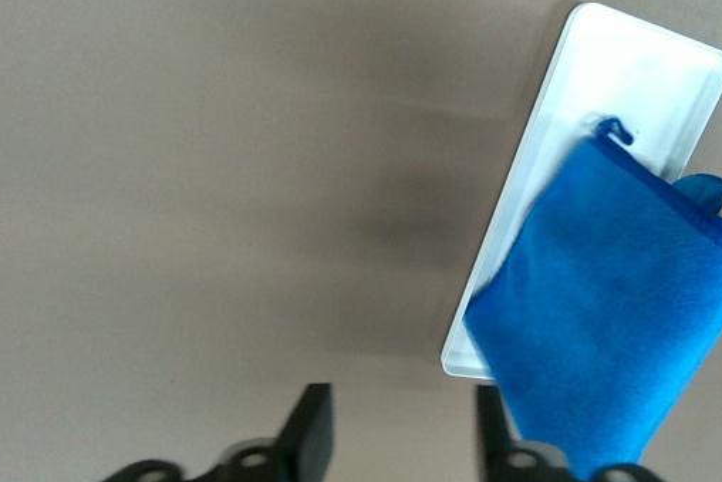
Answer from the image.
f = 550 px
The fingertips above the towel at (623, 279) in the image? No.
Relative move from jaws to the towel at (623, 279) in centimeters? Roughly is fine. Head 9 centimeters right, 3 centimeters up and 8 centimeters forward.
